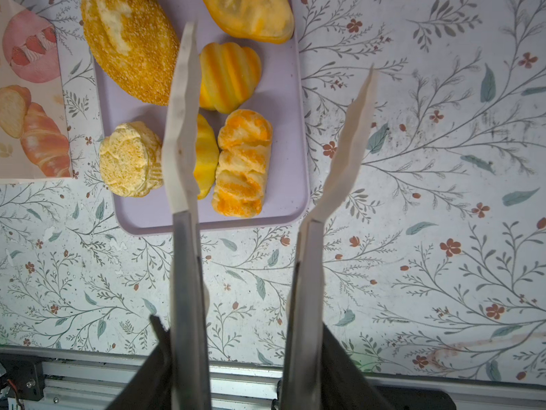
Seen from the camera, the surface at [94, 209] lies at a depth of three hundred twenty millimetres.
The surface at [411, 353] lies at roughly two hundred ninety millimetres from the camera.
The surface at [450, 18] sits two hundred fifty millimetres from the camera.
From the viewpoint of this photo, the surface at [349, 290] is two hundred ninety millimetres away.
